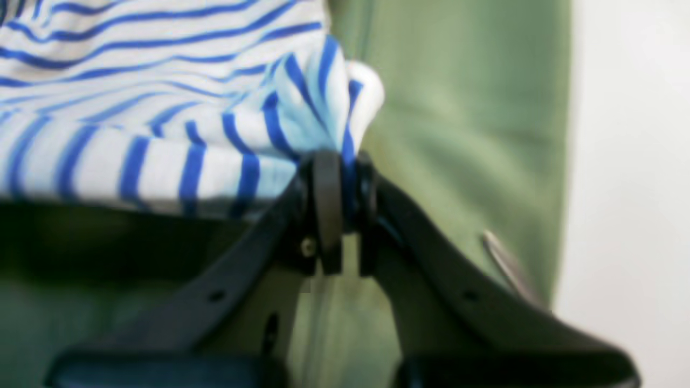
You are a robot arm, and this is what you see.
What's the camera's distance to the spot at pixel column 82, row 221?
170mm.
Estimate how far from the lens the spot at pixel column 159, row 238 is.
169mm.
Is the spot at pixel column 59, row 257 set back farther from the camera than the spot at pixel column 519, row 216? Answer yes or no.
No.
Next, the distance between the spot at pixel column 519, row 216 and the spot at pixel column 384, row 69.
144mm.
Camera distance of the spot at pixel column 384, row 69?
212mm.
